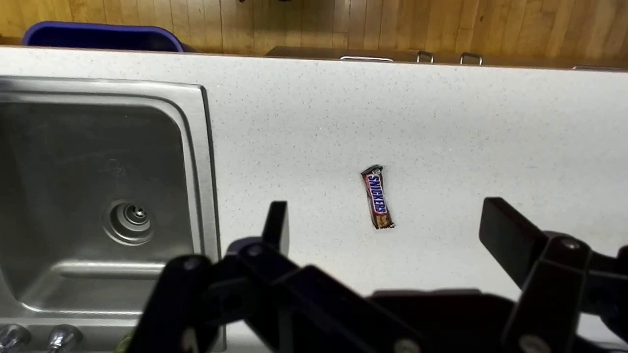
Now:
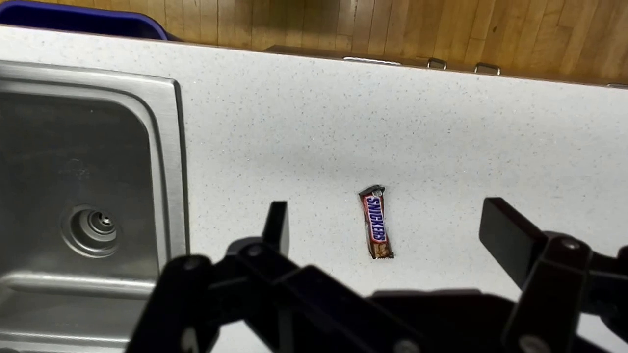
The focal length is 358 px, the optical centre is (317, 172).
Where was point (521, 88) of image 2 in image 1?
[493, 75]
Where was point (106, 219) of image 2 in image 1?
[139, 212]
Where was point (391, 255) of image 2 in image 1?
[392, 224]
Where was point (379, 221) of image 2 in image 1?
[380, 196]
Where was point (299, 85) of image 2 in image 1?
[305, 83]
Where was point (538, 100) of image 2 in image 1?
[509, 84]
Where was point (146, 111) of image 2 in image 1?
[179, 113]
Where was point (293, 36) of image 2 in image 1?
[292, 36]
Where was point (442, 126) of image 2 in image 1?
[428, 111]
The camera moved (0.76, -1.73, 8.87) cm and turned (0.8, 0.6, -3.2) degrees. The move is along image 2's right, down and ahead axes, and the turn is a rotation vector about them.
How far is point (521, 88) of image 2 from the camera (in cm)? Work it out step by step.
Match in image 1: (493, 75)
Lens distortion: small
Corrected for the turn = (493, 75) rotated by (-0.8, -0.6, 3.2) degrees = (493, 91)
Shift in x = 493 − 521 = -28 px
Pixels from centre = 493 − 317 = 176 px
Depth = (focal length × move right − pixels from centre × move ahead) / shift = (358 × 0.76 − 176 × 8.87) / (-28) = (272.08 − 1561.12) / (-28) = -1289.04 / (-28) = 46.0 cm
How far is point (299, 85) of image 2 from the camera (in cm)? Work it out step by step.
Match in image 1: (305, 83)
Lens distortion: small
Corrected for the turn = (305, 83) rotated by (-0.8, -0.6, 3.2) degrees = (306, 88)
Shift in x = 306 − 299 = 7 px, too small to triangulate
Depth ≈ 45.9 cm
